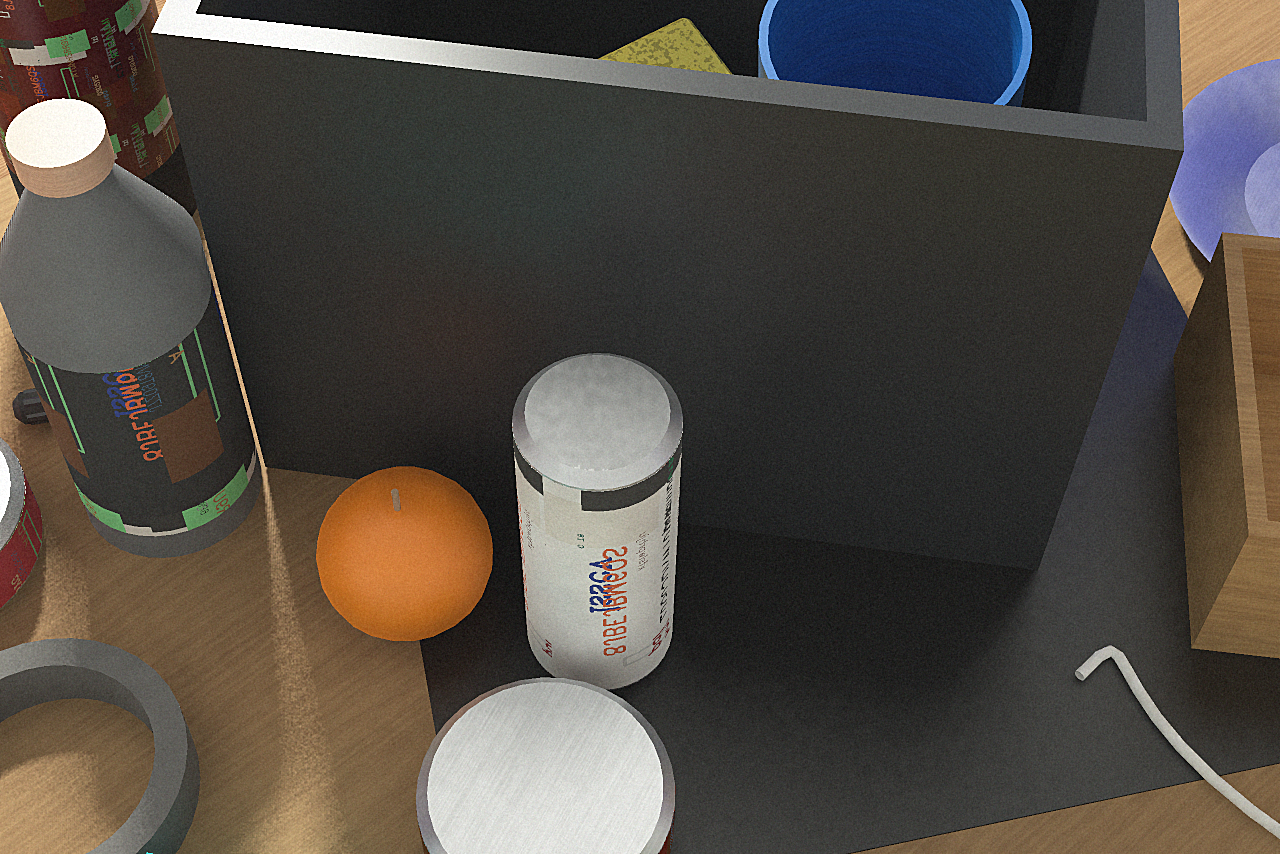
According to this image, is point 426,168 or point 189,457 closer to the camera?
point 426,168

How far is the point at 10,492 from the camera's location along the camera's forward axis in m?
0.66

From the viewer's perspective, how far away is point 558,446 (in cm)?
55.5

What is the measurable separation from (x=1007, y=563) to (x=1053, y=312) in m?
0.14

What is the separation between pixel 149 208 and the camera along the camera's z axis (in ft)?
1.93

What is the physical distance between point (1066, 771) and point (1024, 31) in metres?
0.26

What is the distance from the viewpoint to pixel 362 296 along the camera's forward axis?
0.62 m

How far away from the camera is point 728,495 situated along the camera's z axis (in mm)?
680

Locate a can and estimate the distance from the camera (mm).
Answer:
(598, 516), 562 mm

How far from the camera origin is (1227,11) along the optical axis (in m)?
0.88

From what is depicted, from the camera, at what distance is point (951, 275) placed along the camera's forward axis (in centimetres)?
56.7

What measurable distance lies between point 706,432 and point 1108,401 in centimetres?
18.7

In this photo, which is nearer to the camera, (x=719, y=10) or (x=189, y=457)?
(x=189, y=457)

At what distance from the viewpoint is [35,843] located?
24.39 inches

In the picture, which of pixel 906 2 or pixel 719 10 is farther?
pixel 719 10

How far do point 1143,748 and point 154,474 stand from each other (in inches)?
14.29

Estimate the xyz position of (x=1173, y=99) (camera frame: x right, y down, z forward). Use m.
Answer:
(0.153, -0.094, 0.525)

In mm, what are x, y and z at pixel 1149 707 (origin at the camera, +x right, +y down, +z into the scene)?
(181, 100, 650)
